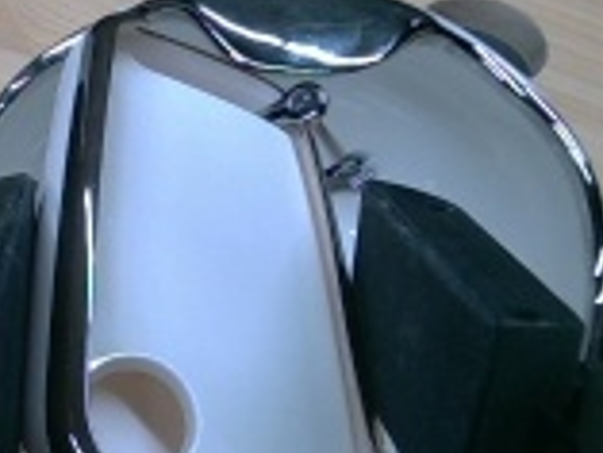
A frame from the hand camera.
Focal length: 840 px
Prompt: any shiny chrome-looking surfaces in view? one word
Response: Yes

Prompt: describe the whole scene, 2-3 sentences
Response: A pale flat piece with a dark glossy edge strip on its left fills the middle of the view, and a round cup-like hole sits near its bottom. Behind it is a rounded pale surface with a shiny metallic rim, plus small shiny metal fittings near the panel's upper right corner. Dark chunky blocks, likely gripper fingers, sit at the left and right, and light wood-look surface shows at the top corners.

Prompt: depth from camera for the spot at column 109, row 286
Response: 9.4cm

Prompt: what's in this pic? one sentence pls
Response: A close-up of a flat white panel with a round cup-like opening, in front of a rounded chrome-rimmed object, with dark blocky shapes on both sides.

